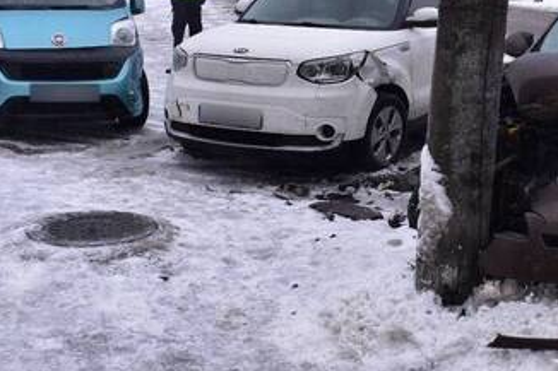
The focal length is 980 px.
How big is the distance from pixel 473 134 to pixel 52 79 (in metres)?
5.33

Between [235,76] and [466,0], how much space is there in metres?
3.44

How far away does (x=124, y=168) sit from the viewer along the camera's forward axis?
7999 mm

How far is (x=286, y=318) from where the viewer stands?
15.4 feet

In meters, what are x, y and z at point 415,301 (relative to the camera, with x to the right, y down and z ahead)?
(0.62, 0.53, 4.48)

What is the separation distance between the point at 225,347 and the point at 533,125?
1763 millimetres

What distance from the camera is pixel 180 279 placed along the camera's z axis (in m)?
5.27

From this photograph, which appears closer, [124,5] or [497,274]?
[497,274]

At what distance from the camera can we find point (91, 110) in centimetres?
900

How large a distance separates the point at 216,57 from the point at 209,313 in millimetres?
3168

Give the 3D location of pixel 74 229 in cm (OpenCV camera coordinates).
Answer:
(-123, 26, 614)

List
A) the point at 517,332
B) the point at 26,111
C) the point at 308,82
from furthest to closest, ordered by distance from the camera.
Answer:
the point at 26,111 → the point at 308,82 → the point at 517,332

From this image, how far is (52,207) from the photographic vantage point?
6672mm

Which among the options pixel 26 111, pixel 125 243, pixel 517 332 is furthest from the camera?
pixel 26 111

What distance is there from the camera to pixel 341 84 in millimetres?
7256

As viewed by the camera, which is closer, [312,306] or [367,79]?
[312,306]

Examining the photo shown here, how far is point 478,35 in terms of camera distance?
423cm

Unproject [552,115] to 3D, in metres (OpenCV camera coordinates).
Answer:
(1.24, -0.32, 4.36)

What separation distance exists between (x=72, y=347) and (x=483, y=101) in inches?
82.7

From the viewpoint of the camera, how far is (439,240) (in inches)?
175

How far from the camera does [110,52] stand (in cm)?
905

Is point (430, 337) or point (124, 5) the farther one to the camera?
point (124, 5)

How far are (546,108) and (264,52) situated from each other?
132 inches
